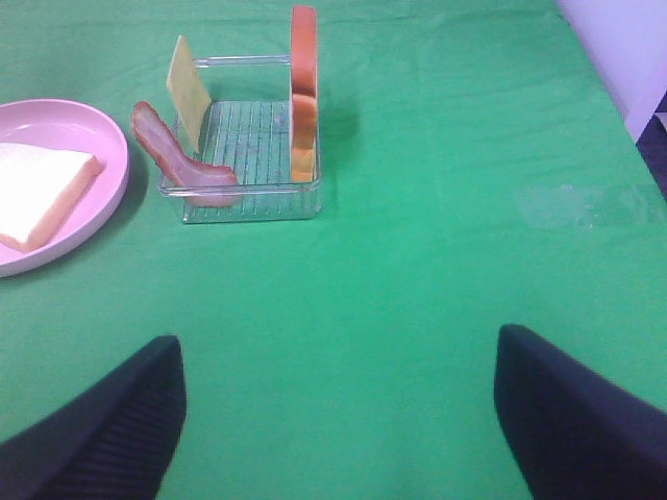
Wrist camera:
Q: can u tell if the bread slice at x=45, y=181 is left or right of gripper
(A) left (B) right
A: (A) left
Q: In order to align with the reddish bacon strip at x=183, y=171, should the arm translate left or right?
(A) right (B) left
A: (B) left
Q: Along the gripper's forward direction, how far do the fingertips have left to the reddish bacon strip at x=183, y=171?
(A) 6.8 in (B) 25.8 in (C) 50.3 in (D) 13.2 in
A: (D) 13.2 in
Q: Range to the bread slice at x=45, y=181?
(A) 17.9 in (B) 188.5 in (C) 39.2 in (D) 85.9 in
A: (A) 17.9 in
